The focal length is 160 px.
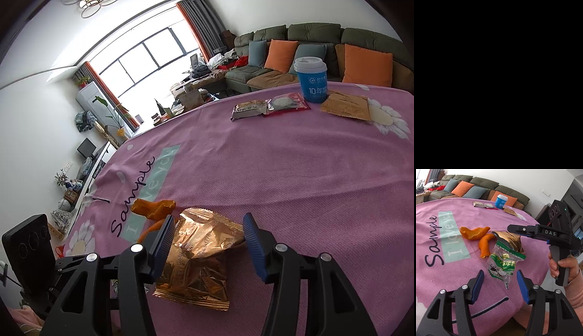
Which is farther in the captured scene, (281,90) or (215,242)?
(281,90)

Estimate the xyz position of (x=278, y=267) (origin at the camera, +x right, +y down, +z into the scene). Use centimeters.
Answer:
(3.5, 4.4, 6.5)

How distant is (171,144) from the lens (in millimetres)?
301

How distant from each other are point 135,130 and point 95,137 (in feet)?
3.456

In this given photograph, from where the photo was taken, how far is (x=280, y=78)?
3.494 ft

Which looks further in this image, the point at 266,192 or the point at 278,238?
the point at 266,192

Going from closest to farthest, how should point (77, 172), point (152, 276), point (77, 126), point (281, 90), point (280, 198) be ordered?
point (152, 276)
point (280, 198)
point (281, 90)
point (77, 172)
point (77, 126)

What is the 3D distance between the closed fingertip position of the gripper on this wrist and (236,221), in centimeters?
2.6

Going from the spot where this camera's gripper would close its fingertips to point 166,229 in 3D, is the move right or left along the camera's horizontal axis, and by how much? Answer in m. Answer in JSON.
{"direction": "left", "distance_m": 0.030}

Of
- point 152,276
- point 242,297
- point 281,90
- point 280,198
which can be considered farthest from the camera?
point 281,90

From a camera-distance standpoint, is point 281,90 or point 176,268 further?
point 281,90

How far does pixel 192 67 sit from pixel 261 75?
6.709ft

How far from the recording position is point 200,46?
2542 mm

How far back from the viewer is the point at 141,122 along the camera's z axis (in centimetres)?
356.1

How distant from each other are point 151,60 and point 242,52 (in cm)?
309.9

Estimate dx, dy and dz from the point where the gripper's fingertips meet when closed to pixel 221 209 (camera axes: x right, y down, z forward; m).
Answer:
(0.012, -0.006, 0.026)

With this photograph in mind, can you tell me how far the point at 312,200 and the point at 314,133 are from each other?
96mm

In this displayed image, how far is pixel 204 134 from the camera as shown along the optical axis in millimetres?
269

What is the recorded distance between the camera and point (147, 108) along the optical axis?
13.050ft

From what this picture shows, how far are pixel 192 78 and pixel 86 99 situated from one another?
7.386 ft

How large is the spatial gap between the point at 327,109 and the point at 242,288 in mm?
245

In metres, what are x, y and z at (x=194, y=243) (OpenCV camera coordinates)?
(-0.010, 0.048, 0.111)

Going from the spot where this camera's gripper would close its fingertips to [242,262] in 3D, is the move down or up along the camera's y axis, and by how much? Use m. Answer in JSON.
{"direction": "down", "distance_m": 0.031}

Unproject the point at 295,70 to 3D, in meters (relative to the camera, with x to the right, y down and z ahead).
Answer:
(0.140, -0.174, 0.182)

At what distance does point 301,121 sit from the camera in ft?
0.608

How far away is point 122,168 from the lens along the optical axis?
315mm

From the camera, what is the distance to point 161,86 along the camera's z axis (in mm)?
3995
